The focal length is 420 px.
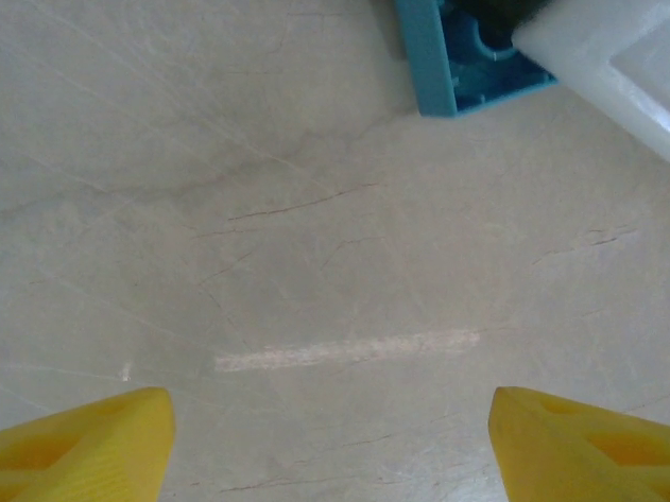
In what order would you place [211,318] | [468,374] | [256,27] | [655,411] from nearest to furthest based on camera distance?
[256,27], [211,318], [468,374], [655,411]

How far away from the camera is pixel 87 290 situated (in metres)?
0.111

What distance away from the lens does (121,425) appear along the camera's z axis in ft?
0.234

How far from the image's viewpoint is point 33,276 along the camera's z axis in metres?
0.106

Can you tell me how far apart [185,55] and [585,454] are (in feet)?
0.367

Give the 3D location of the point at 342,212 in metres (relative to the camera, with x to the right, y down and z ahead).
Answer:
(0.002, -0.011, 0.119)

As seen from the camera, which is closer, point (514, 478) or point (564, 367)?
point (514, 478)

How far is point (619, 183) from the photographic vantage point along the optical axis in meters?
0.136

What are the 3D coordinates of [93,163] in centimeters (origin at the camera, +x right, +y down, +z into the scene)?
(-5.9, -2.1, 10.1)

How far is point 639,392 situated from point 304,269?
152 mm

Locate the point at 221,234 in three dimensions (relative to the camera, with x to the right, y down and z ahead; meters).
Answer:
(-0.031, -0.005, 0.113)

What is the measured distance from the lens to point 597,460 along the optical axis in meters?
0.061

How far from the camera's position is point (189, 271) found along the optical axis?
0.377 feet

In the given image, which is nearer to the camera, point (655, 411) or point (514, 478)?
point (514, 478)

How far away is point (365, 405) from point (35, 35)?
137 mm

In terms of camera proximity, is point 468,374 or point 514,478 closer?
point 514,478

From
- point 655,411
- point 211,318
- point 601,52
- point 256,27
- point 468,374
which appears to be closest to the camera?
point 601,52

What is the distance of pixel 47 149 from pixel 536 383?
6.83 inches

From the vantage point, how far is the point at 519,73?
9.4 centimetres

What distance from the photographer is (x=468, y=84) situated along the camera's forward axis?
0.095 meters

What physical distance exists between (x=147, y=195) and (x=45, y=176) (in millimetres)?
24

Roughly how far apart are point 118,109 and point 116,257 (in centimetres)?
3.8

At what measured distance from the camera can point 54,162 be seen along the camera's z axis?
0.099 metres
